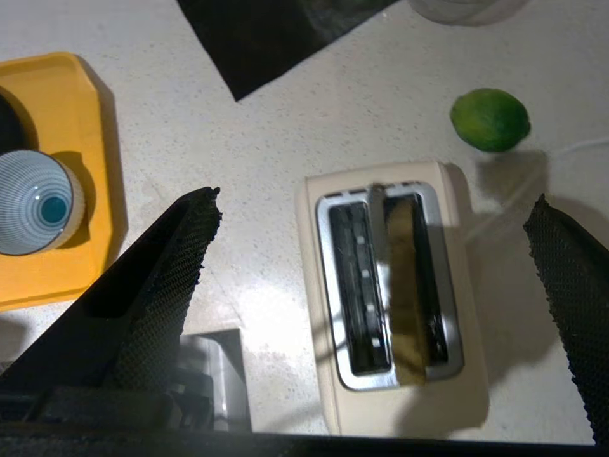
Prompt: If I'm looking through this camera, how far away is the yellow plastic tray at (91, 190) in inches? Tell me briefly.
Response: I'd say 19.6 in.

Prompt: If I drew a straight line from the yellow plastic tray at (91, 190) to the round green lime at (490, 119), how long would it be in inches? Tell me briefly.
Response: ~17.9 in

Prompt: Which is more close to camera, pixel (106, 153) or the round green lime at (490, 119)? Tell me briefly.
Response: The round green lime at (490, 119).

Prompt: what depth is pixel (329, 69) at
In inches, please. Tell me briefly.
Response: It's about 19.4 in away.

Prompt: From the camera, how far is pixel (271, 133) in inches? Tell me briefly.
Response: Close to 19.5 in.

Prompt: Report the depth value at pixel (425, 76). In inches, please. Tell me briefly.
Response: 18.8 in or so.

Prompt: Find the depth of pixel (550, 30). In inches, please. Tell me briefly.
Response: 18.1 in.

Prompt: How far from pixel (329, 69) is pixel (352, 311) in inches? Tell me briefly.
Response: Around 12.5 in.

